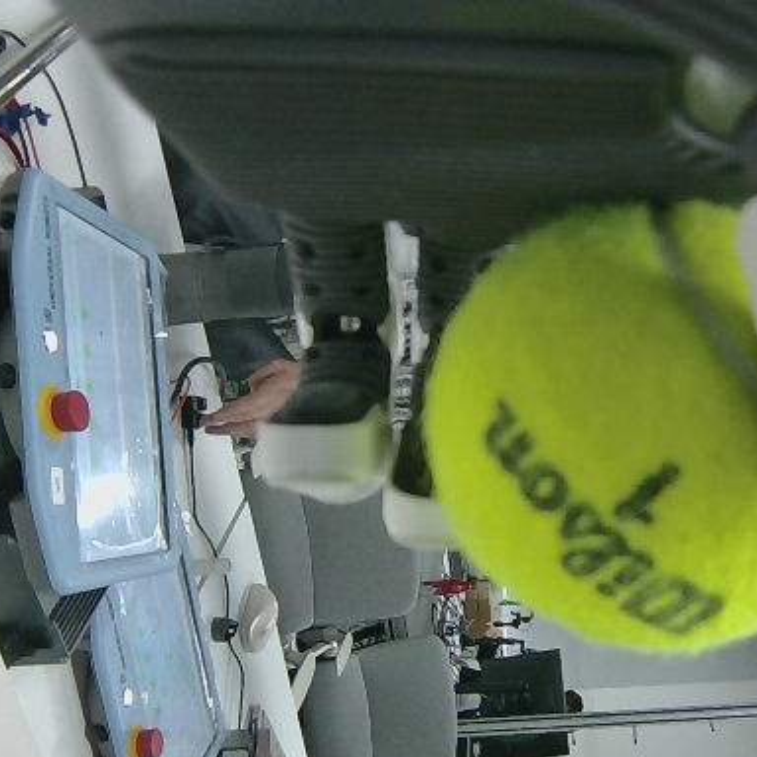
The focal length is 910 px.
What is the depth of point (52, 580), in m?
0.62
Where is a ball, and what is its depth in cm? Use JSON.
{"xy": [621, 422], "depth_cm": 9.5}
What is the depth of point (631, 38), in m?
0.07
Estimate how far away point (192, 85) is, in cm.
8.2
